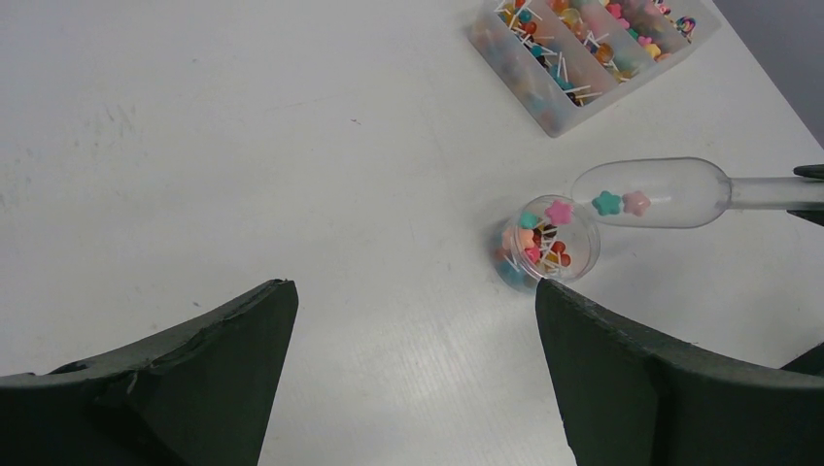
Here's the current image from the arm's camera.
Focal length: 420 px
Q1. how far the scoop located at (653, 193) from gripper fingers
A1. 27.4 cm

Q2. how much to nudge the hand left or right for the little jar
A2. Right: 12.5 cm

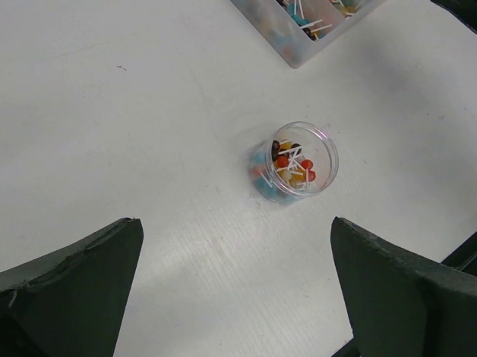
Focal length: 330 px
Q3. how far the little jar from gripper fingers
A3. 23.9 cm

